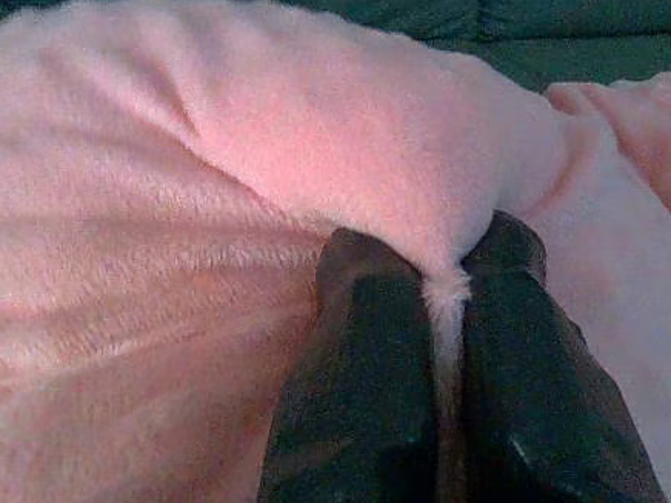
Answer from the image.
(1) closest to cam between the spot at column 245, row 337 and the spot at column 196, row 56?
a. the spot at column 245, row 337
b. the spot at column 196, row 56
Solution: a. the spot at column 245, row 337
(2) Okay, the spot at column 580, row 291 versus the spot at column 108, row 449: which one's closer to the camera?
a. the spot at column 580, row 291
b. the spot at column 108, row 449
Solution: b. the spot at column 108, row 449
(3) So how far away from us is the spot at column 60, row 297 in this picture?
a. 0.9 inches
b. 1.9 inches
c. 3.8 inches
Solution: c. 3.8 inches
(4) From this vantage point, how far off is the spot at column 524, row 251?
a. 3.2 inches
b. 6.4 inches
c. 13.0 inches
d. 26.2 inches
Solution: a. 3.2 inches
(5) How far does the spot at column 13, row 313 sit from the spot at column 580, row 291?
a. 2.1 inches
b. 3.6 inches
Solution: b. 3.6 inches
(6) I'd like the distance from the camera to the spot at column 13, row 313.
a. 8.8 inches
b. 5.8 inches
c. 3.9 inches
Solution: c. 3.9 inches
